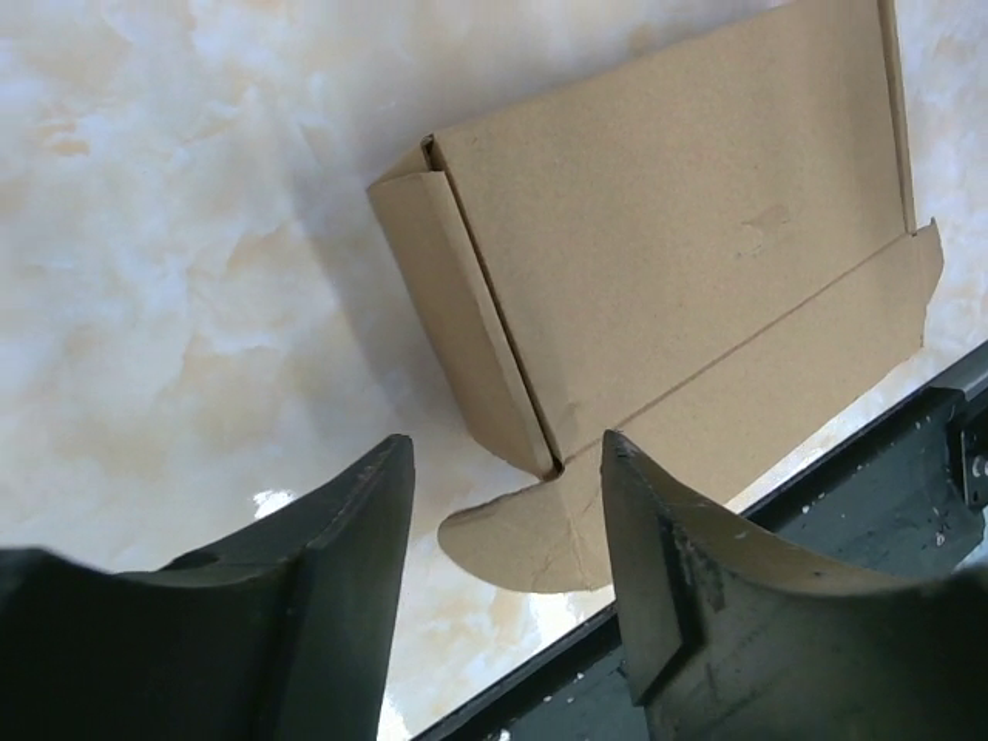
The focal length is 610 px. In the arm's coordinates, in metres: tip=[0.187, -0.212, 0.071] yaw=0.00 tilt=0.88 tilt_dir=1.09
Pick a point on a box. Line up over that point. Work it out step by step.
Box: pixel (670, 250)
Where the gripper would land: (421, 410)
Gap right in the image: about 0.055 m
Gap up in the image: about 0.051 m
Image right, in the arm's axes = (cos(yaw), sin(yaw)) = (cos(0.00), sin(0.00)) = (1.000, 0.000)
Image up, in the arm's axes = (-sin(yaw), cos(yaw)) = (0.000, 1.000)
Move = gap right * image right + gap up * image up = 0.055 * (1.000, 0.000) + 0.051 * (0.000, 1.000) = (0.055, 0.051) m
New position = tip + move = (0.187, -0.212) + (0.055, 0.051) = (0.242, -0.161) m
Length of the move = sqrt(0.055^2 + 0.051^2) = 0.075 m
Lined up before the move (within 0.02 m)? 0.075 >= 0.02, so no
